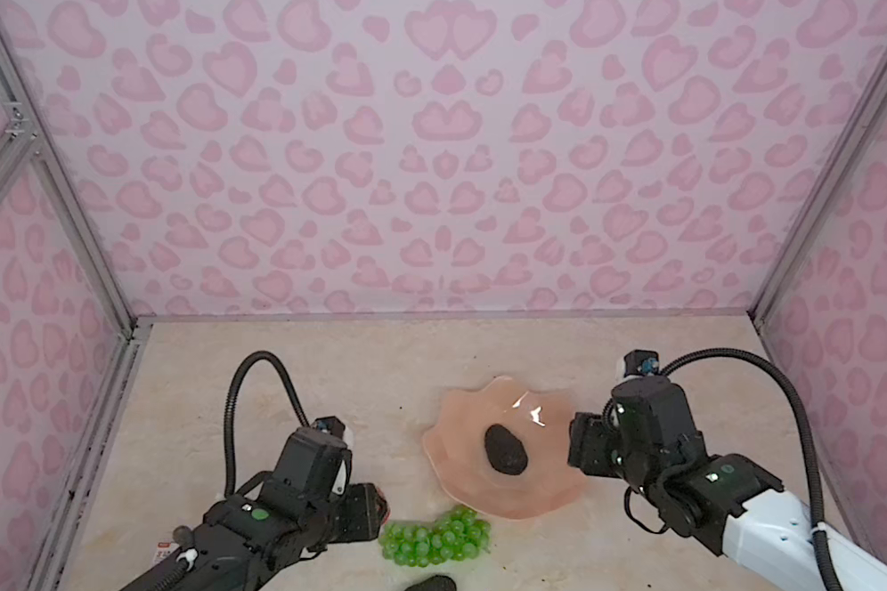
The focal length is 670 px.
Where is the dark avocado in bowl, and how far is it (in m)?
(503, 448), 0.999 m
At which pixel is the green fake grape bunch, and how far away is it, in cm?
(459, 532), 91.1 cm
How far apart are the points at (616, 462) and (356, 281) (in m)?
0.646
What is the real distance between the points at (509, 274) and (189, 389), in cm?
59.8
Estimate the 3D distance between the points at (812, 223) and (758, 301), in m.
0.189
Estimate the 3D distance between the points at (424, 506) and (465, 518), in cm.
8.5
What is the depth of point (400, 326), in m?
1.225
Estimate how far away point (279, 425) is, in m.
1.086
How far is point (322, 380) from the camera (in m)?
1.143
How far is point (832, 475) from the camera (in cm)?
106.6
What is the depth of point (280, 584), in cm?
91.3
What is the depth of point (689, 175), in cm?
105.1
